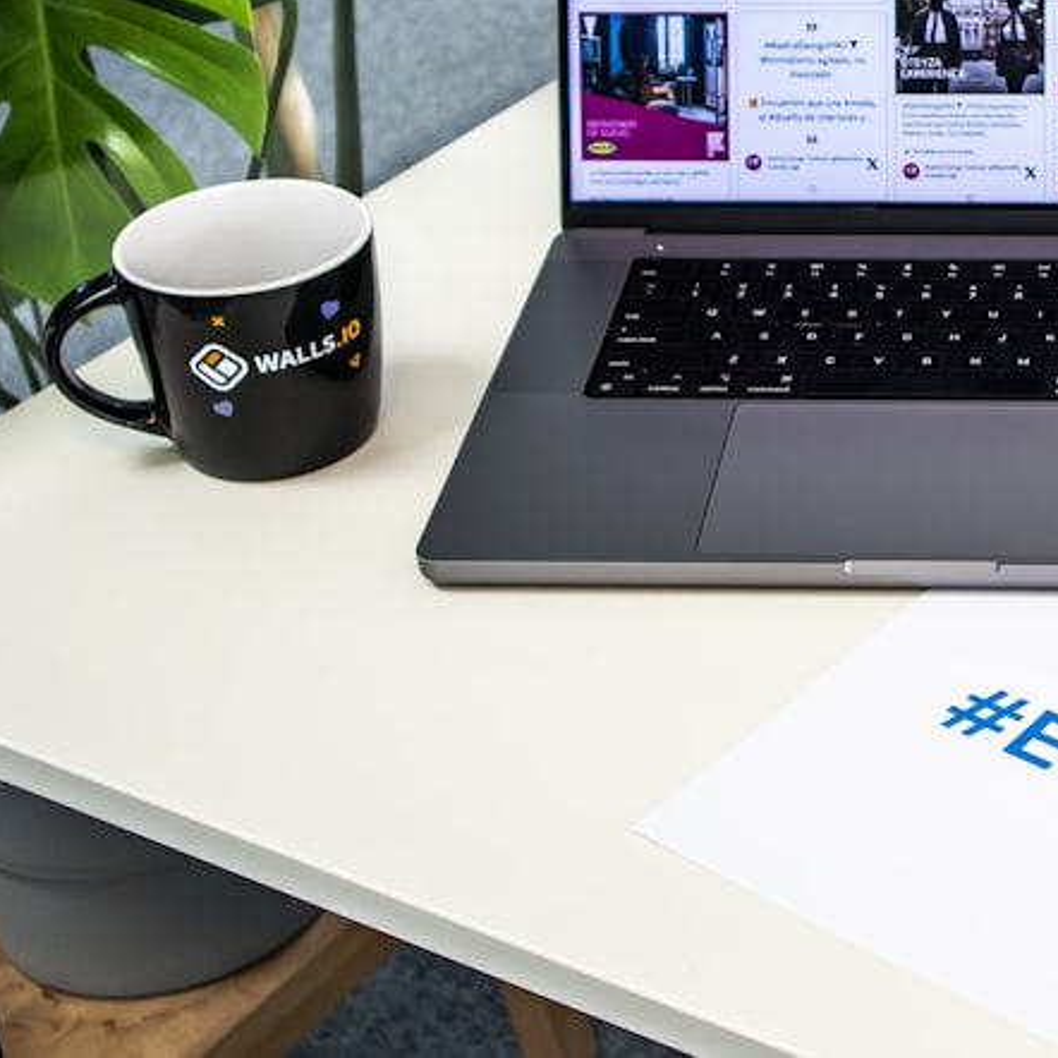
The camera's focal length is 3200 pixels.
true width of the black coffee mug: 0.12 metres.
measured depth of the black coffee mug: 1.16 metres.
